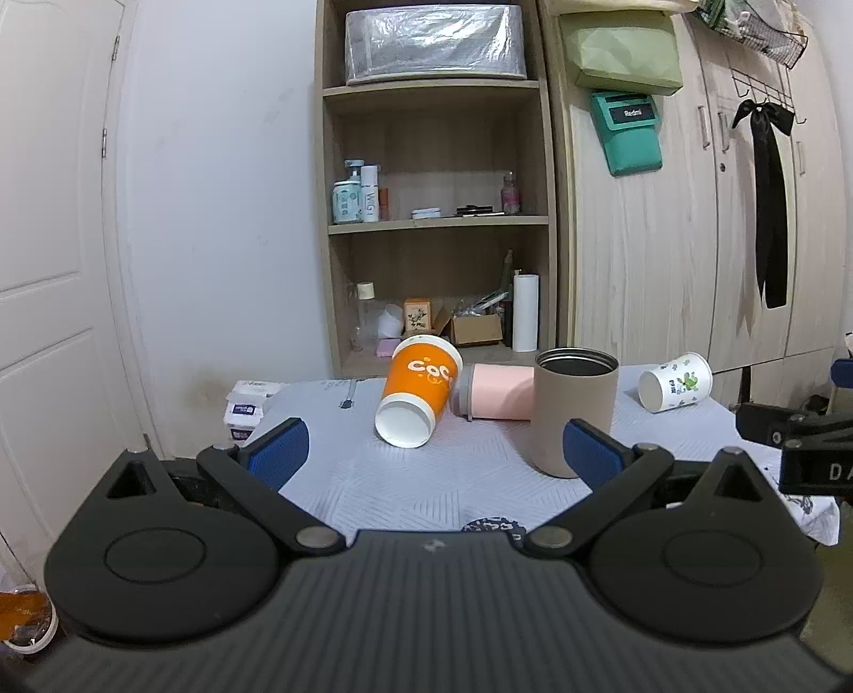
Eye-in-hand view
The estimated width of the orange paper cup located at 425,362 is 7 cm.
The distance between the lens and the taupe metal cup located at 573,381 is 31 cm.
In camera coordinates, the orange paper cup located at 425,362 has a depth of 46 cm.
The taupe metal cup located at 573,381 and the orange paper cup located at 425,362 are 20 cm apart.
